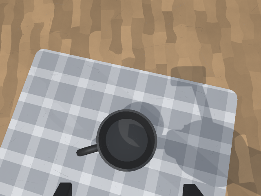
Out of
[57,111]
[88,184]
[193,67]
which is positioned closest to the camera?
[88,184]

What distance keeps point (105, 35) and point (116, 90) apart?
0.115 m

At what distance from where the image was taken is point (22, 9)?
37.6 cm

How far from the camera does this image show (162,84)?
1.119 feet

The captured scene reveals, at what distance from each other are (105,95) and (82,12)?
0.185 m

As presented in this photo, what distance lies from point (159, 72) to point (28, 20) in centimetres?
29.2

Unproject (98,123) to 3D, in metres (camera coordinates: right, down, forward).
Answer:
(-0.056, 0.045, 0.323)

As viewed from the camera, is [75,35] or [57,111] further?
[75,35]

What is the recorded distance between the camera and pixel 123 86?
0.339 meters

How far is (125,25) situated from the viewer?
0.369 metres

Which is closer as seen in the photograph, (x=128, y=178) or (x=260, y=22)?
(x=128, y=178)

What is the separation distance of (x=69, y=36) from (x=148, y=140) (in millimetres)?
251

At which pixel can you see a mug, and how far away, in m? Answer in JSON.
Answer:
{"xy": [124, 141], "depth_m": 0.314}

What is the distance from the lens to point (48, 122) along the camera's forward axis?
0.322m

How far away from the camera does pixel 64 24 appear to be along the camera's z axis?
0.369 metres

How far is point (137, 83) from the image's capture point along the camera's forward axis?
0.341m

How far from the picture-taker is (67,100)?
0.332 meters

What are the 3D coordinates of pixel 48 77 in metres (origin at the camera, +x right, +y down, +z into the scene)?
(-0.156, -0.039, 0.341)
